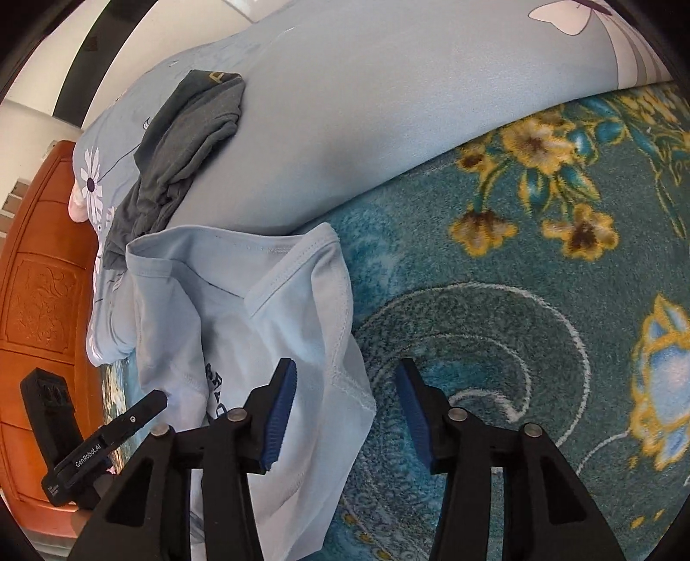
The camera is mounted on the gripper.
Query: 360 mm — is the shirt seen at (241, 324) closer than that to the camera? Answer yes or no.
Result: Yes
Query: Tell me the distance between the camera and the spot at pixel (243, 385). No need to be exact.
Result: 173 mm
Query: Guess how far the spot at pixel (390, 237) is from the lens. No need to be exact.
Result: 141 mm
Query: From where the camera sits, does the spot at pixel (293, 288) lie nearer than the spot at pixel (548, 370)? Answer yes or no.
Result: No
Query: Are the camera and the spot at pixel (355, 352) more than 200 mm apart? Answer yes or no.
Result: No
Query: depth from camera for the spot at pixel (533, 272)
No need to be exact.
Result: 96 mm
